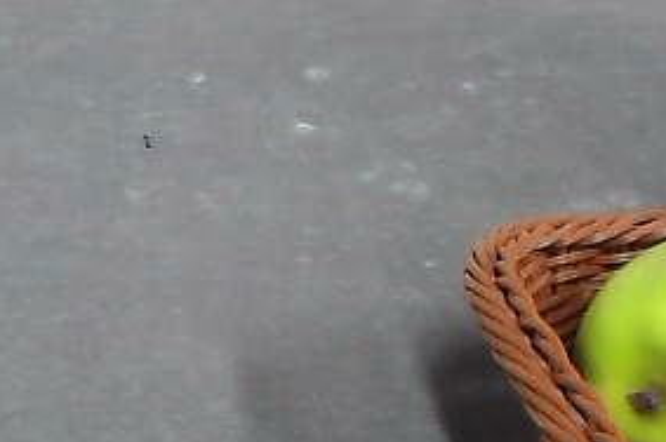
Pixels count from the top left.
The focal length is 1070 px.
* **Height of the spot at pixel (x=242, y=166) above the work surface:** 0 millimetres
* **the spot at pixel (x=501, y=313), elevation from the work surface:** 64 millimetres
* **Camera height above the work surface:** 217 millimetres
